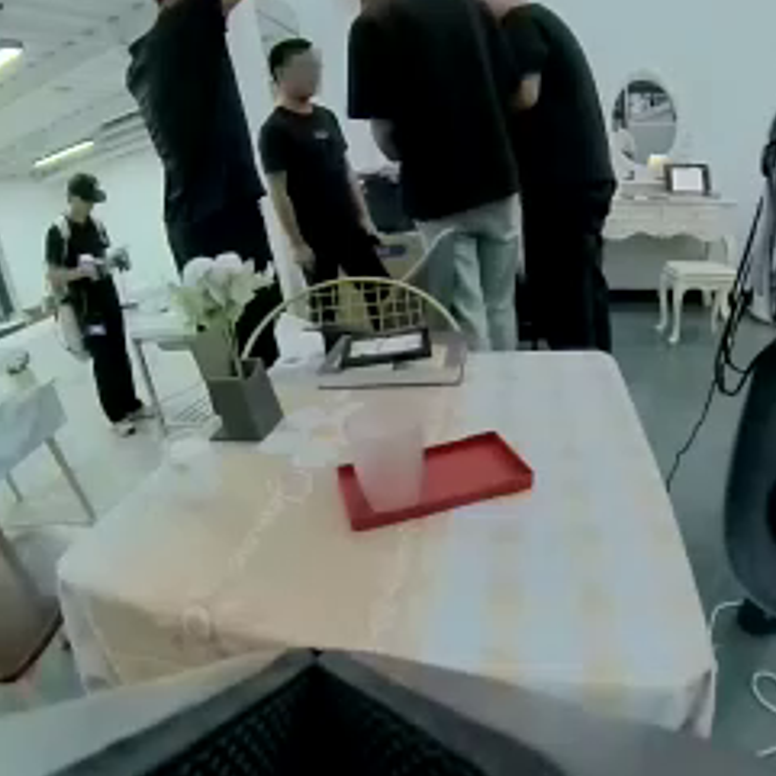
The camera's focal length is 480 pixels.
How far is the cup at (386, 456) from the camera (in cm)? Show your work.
True span ~ 10.5 cm
Edge pixels: (386, 404), (386, 510)
Span in the image = 510 - 404 = 106 px
Depth = focal length * true span / span in the image = 480 * 10.5 / 106 = 47.5 cm
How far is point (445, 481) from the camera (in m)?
0.510
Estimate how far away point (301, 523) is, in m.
0.493
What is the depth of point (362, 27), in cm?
117.3
